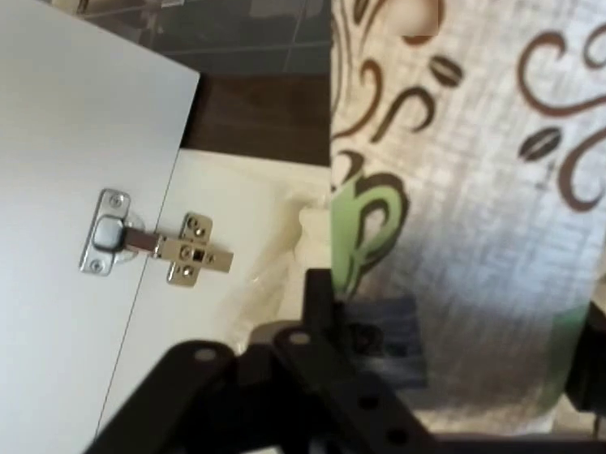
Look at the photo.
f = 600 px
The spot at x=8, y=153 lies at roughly 355 mm from the camera.
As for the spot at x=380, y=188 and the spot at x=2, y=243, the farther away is the spot at x=2, y=243.
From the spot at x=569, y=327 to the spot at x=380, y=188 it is 51 mm.
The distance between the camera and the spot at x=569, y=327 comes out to 126 mm.
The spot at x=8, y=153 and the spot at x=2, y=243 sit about 53 mm from each other.
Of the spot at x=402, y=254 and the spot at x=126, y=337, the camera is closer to the spot at x=402, y=254.
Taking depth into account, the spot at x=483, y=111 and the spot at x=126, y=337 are 364 mm apart.
